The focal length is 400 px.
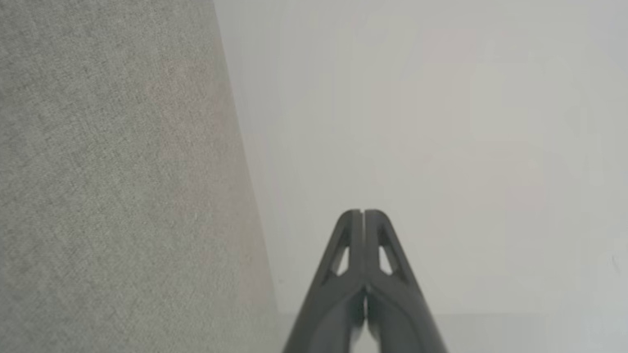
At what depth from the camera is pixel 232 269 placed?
38.9 cm

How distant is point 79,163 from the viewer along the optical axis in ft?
0.65

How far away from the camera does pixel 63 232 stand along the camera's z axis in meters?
0.19

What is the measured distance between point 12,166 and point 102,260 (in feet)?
0.22

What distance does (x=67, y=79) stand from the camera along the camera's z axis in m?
0.19

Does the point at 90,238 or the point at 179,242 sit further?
the point at 179,242

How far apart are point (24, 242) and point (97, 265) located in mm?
44

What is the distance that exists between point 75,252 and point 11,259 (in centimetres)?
3.3

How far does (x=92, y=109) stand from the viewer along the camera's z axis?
0.21 m

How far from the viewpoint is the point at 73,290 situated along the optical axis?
0.20 metres

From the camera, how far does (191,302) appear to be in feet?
1.01

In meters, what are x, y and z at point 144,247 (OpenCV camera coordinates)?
(-0.097, 0.041, 0.250)

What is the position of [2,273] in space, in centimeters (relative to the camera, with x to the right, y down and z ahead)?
(-11.5, 3.6, 16.3)

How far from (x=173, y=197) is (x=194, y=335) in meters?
0.11

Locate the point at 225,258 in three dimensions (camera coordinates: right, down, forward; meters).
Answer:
(-0.077, 0.072, 0.375)

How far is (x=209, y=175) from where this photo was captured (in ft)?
1.11

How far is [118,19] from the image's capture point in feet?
0.73

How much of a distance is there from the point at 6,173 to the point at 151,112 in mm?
101

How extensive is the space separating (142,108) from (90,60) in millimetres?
45
